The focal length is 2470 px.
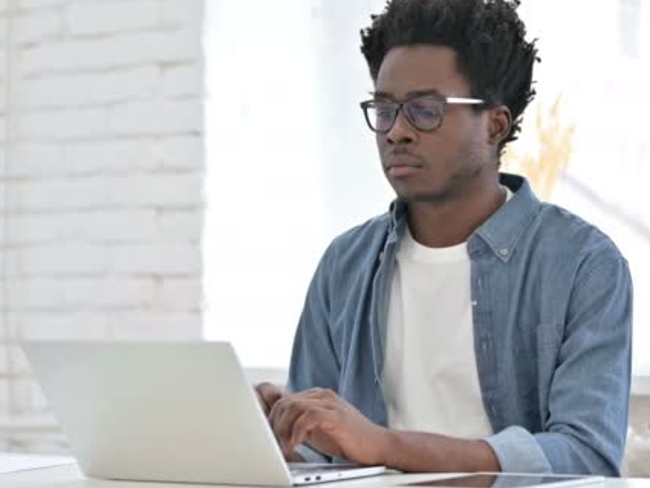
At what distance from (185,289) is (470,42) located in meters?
1.79

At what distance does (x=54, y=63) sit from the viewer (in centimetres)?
555

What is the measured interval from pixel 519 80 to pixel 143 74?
1755 millimetres

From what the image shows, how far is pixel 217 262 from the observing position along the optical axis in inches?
210

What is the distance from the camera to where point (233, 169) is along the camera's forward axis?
17.7 feet

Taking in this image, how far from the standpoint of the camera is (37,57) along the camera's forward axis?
18.3 feet

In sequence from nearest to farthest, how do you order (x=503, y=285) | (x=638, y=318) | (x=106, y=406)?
(x=106, y=406), (x=503, y=285), (x=638, y=318)

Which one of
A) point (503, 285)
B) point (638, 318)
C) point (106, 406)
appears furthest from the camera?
point (638, 318)

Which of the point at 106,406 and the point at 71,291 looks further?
the point at 71,291

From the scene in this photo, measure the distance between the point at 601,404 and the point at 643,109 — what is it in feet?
6.02

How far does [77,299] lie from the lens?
217 inches

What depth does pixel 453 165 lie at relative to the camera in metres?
3.58

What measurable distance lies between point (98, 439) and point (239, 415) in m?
0.29

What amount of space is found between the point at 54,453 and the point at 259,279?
0.60m

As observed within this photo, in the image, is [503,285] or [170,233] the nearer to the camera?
[503,285]

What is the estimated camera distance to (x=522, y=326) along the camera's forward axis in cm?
349

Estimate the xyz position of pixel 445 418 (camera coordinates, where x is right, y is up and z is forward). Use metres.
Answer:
(0.18, -0.25, 3.58)

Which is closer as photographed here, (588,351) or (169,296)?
(588,351)

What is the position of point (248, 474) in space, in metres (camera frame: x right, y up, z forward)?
(-0.09, -0.26, 2.77)

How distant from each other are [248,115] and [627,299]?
209 centimetres

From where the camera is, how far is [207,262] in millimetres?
5301

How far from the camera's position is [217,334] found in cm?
536

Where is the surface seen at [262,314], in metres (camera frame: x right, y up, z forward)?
(-0.14, -0.16, 5.51)
